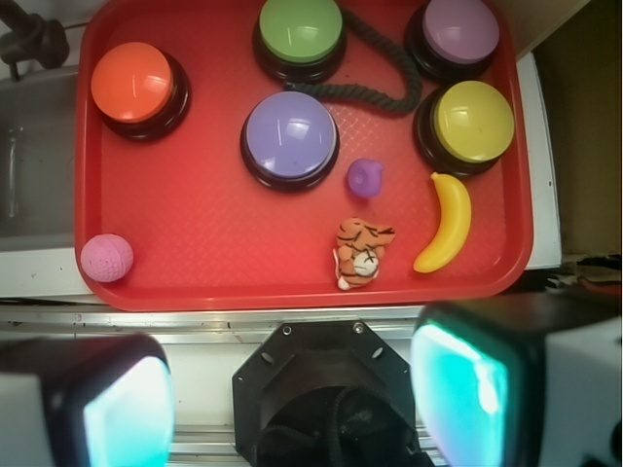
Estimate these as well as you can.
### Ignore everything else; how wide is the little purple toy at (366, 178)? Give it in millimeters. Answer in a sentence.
Edge to edge, the little purple toy at (366, 178) spans 30 mm.

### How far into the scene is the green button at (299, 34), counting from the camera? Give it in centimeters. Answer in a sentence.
Relative to the camera, the green button at (299, 34) sits at a depth of 26.5 cm.

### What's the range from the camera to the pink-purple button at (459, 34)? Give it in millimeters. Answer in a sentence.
Seen from the camera, the pink-purple button at (459, 34) lies at a depth of 263 mm.

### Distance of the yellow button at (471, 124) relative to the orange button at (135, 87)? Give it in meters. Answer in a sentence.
The direct distance between the orange button at (135, 87) and the yellow button at (471, 124) works out to 0.284 m.

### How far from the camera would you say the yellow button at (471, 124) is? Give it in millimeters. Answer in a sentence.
Measured from the camera, the yellow button at (471, 124) is 261 mm away.

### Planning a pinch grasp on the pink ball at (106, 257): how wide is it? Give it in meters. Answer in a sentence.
The estimated width of the pink ball at (106, 257) is 0.043 m.

